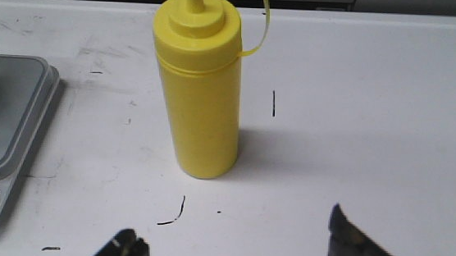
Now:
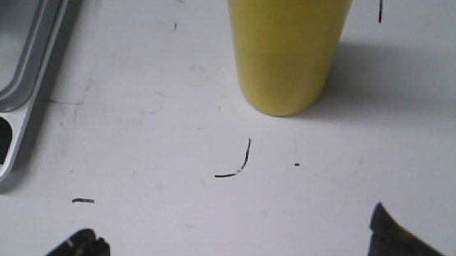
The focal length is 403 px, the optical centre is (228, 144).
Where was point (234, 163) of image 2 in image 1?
[172, 214]
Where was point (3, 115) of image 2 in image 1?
out of view
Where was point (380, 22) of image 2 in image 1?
[273, 116]
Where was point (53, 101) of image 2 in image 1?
[31, 176]
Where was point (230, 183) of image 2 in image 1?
[169, 228]
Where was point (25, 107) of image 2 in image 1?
[10, 178]
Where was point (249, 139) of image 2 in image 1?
[184, 196]
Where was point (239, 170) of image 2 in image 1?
[176, 218]
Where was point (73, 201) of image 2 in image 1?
[43, 249]
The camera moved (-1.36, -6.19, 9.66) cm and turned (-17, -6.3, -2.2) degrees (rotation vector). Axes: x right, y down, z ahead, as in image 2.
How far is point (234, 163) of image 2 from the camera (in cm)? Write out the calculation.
Match in image 1: (172, 214)
Lens distortion: small
With the camera's turn undone = (172, 214) rotated by (17, 6.3, 2.2) degrees = (217, 92)
Parallax in y = 92 - 163 = -71 px
Pixels from centre = 92 - 144 = -52 px
Depth = (focal length * move down - pixels from centre * move ahead) / parallax = (403 * (-6.19) - (-52) * 9.66) / (-71) = (-2494.57 - (-502.32)) / (-71) = -1992.25 / (-71) = 28.1 cm
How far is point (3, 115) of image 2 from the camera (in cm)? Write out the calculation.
Match in image 1: out of view, so can't triangulate
Depth by eye ~ 27.7 cm
